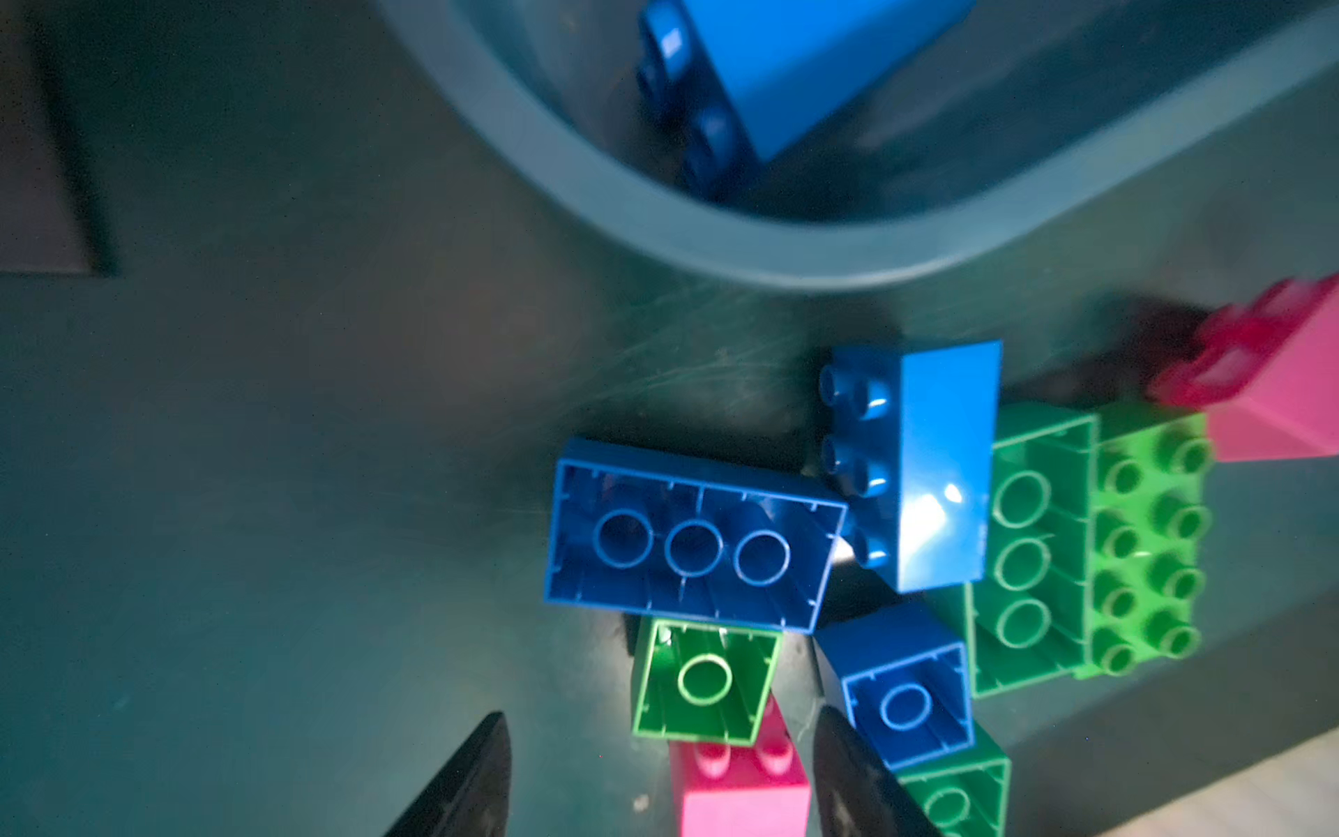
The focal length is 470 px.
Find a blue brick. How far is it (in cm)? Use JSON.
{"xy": [681, 536], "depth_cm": 11.2}
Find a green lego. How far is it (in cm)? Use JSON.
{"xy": [704, 669], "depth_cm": 11.9}
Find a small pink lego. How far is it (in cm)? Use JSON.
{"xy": [741, 789], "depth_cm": 11.4}
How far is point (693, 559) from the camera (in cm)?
10.9
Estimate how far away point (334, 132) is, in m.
0.097
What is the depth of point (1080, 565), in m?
0.114
